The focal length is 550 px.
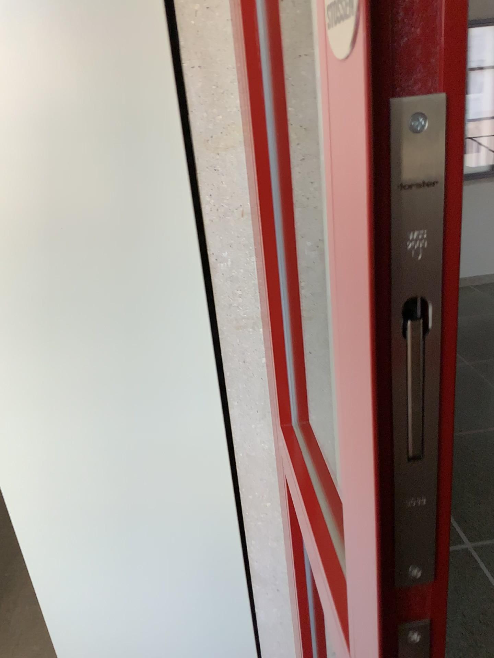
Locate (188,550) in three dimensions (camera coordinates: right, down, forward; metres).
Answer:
(-0.14, 0.54, 1.30)

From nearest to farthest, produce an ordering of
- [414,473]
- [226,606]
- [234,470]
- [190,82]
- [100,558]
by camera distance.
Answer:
[414,473]
[190,82]
[234,470]
[100,558]
[226,606]

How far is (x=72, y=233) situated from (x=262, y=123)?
47 cm

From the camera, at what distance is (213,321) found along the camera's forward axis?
1132mm

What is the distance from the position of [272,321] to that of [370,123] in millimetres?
548

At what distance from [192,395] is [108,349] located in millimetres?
201

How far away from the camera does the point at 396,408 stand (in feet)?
1.09

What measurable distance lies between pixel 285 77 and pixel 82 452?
33.5 inches

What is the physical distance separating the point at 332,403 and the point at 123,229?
0.62 metres

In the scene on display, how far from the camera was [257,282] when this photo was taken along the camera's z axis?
89cm

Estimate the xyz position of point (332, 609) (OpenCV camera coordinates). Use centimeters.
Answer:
(12, 40, 75)

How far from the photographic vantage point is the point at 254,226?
33.6 inches

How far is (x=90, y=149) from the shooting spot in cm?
97

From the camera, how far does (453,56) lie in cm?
27

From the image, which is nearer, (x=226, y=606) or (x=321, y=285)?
(x=321, y=285)

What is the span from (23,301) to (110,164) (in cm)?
32

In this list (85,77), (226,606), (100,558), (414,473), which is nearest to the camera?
(414,473)

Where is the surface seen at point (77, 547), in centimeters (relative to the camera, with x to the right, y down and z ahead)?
(-39, 52, 127)

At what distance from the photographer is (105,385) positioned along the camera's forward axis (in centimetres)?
113

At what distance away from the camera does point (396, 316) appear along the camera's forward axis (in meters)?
0.32

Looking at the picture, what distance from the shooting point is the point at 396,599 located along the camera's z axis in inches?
16.1

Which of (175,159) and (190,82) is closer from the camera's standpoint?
(190,82)

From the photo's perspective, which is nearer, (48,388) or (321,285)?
(321,285)
